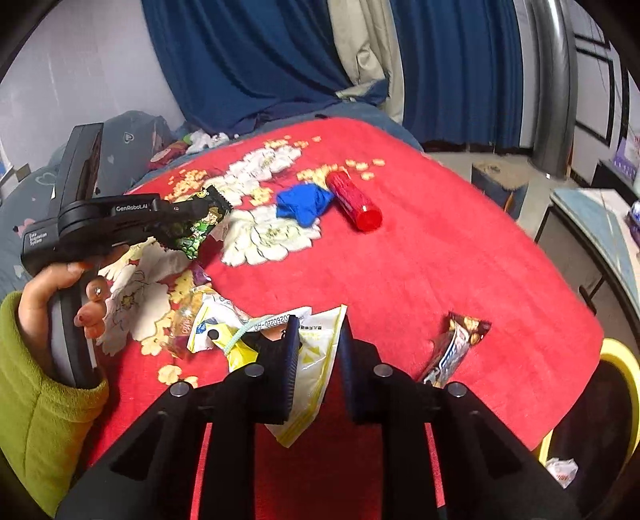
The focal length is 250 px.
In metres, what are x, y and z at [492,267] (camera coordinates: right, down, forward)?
(0.151, 0.004, 0.174)

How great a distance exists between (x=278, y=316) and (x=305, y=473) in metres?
0.096

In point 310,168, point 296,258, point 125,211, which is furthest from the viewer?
point 310,168

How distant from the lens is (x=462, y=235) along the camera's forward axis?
208 millimetres

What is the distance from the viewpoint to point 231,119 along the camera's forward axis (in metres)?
1.217

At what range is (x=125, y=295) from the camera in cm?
23.4

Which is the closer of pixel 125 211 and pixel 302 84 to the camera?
pixel 125 211

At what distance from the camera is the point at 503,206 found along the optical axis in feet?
3.075

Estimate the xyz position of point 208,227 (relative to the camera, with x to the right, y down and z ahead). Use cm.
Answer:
(-10.9, -3.5, 22.4)

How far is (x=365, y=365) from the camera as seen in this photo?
8.4 cm

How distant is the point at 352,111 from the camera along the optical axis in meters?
1.033

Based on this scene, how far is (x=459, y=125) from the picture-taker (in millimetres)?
1435

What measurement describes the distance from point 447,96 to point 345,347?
1.944 metres

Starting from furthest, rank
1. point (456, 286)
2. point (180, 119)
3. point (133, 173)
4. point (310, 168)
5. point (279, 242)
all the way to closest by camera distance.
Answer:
point (180, 119) > point (133, 173) > point (310, 168) > point (279, 242) > point (456, 286)

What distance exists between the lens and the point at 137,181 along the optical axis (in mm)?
1124

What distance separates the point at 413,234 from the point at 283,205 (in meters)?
0.146

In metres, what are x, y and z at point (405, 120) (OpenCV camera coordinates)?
(0.642, -1.043, 1.499)

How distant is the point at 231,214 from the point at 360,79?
1455mm

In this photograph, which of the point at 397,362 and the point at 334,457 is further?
the point at 397,362

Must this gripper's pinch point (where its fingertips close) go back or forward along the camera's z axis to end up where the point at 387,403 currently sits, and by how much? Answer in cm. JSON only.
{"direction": "back", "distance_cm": 6.5}

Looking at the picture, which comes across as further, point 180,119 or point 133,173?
point 180,119

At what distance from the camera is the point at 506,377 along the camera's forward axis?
111mm

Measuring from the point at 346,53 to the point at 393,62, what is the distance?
1.028 feet

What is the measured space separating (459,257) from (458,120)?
6.162 ft

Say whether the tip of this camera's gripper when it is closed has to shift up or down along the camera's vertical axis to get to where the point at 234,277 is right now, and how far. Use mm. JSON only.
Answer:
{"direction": "up", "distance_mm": 23}

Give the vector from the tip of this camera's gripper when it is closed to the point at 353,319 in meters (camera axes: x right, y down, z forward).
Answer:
(0.023, 0.003, 0.039)

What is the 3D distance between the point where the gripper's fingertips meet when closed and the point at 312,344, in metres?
0.016
